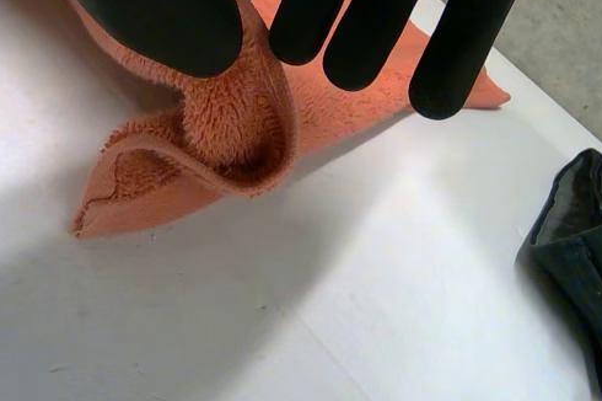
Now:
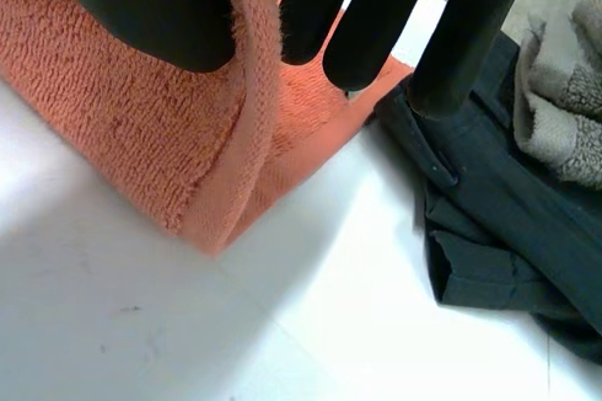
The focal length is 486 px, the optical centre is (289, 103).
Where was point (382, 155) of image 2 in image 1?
[542, 301]
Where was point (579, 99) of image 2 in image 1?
out of view
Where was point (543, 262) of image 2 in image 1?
out of view
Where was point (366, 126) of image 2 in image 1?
[521, 265]
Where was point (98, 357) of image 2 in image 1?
out of view
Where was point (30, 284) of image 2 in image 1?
out of view
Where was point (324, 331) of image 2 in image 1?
out of view
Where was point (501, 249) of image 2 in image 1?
out of view
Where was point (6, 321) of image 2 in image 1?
out of view
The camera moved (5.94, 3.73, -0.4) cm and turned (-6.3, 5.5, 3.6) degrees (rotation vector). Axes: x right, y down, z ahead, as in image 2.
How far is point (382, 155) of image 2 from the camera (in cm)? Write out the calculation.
Match in image 1: (542, 301)
Lens distortion: small
Without the rotation = (542, 301) rotated by (6.3, -5.5, -3.6) degrees = (487, 221)
Shift in x = 487 − 382 = 105 px
Pixels from centre = 487 − 289 = 198 px
Depth = (focal length × move right − pixels from centre × move ahead) / shift = (486 × 5.94 − 198 × (-0.4)) / 105 = (2886.84 − (-79.2)) / 105 = 2966.04 / 105 = 28.2 cm
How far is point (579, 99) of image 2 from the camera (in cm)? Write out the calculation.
Match in image 1: out of view, so can't triangulate
Depth by eye ≈ 22.7 cm
